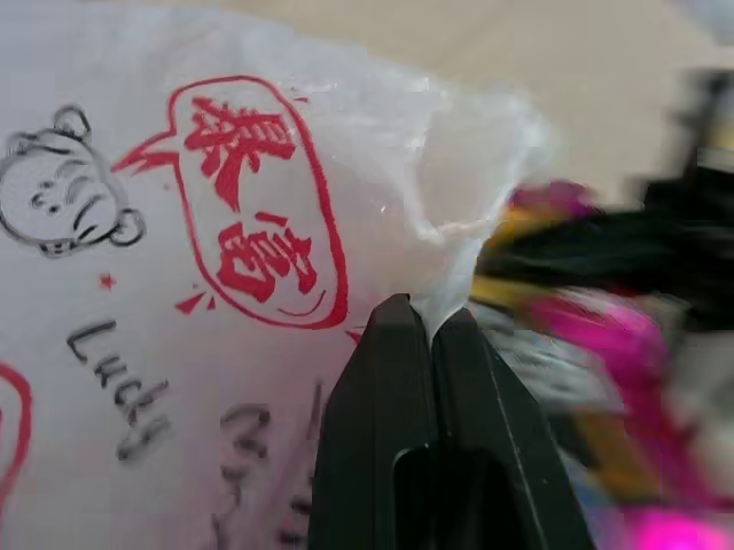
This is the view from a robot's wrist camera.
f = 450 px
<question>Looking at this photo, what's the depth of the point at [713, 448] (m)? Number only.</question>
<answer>0.108</answer>
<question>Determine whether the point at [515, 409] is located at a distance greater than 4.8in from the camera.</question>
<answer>no</answer>
